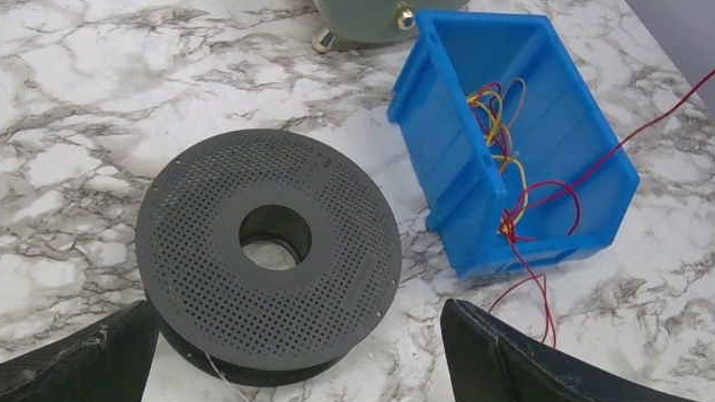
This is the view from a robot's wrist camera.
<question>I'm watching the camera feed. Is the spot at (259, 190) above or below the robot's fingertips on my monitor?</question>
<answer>above</answer>
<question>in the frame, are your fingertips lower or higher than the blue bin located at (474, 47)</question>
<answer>lower</answer>
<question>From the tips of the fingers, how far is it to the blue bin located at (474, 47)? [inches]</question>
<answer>17.4 inches</answer>
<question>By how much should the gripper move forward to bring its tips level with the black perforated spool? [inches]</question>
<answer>8.0 inches</answer>
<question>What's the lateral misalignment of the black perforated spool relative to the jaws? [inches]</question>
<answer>1.7 inches left</answer>
